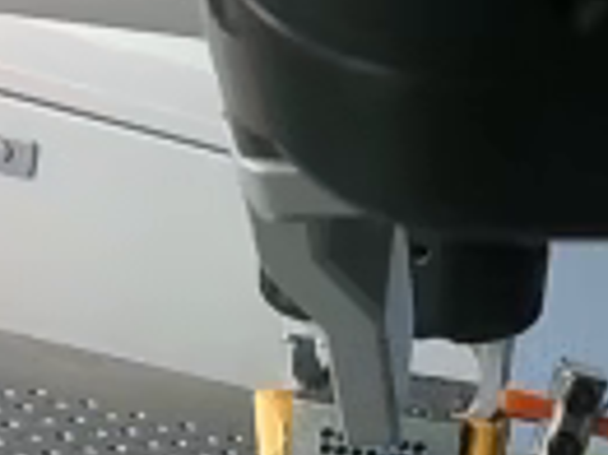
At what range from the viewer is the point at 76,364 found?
642 mm

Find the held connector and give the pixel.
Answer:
(373,438)

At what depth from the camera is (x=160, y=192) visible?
111.3 cm

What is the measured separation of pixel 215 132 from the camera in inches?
43.43

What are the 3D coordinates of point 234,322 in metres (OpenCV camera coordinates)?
(-0.054, 0.075, 1.132)

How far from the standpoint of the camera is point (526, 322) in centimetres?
35.1

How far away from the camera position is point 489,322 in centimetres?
34.3

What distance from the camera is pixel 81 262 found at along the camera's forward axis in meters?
1.128

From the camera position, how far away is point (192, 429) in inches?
23.54

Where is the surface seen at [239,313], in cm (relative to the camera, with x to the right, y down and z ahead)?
(-5.0, 6.8, 113.1)

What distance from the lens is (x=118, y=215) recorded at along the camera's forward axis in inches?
44.02
